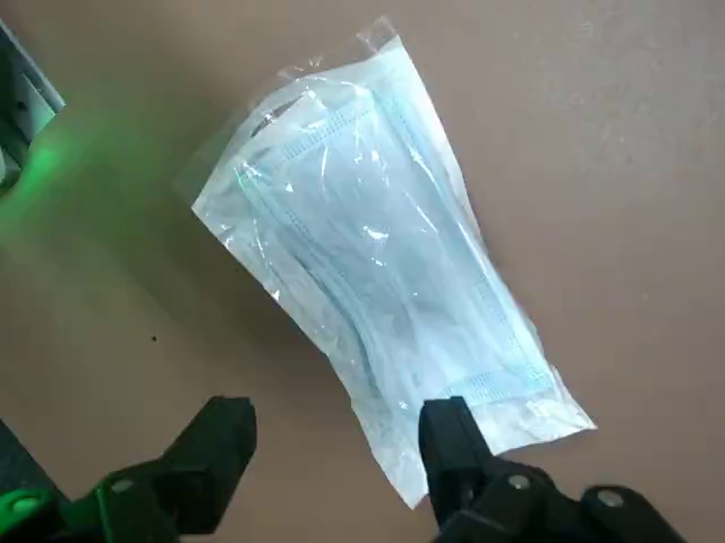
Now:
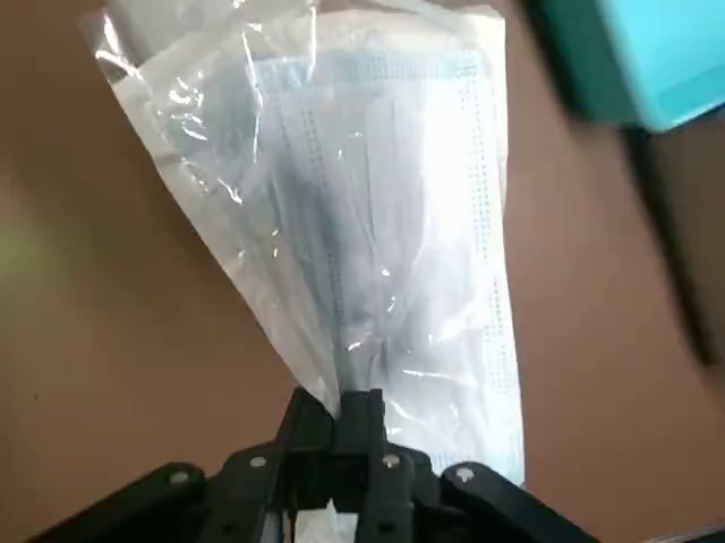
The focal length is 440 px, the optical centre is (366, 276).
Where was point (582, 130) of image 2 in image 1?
out of view
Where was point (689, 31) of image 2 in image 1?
out of view
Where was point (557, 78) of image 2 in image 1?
out of view
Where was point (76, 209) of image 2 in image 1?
[166, 43]
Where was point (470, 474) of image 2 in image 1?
on the gripper
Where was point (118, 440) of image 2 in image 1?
[274, 404]
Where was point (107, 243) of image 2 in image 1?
[218, 90]
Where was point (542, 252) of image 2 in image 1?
out of view
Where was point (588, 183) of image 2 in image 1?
out of view
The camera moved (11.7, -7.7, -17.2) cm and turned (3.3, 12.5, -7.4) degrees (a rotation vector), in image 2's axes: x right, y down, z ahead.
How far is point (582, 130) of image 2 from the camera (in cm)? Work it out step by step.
Match in image 1: out of view, so can't triangulate
Estimated depth ≈ 35.7 cm
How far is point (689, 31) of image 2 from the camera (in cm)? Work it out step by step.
Match in image 1: out of view, so can't triangulate
Estimated depth ≈ 33.4 cm
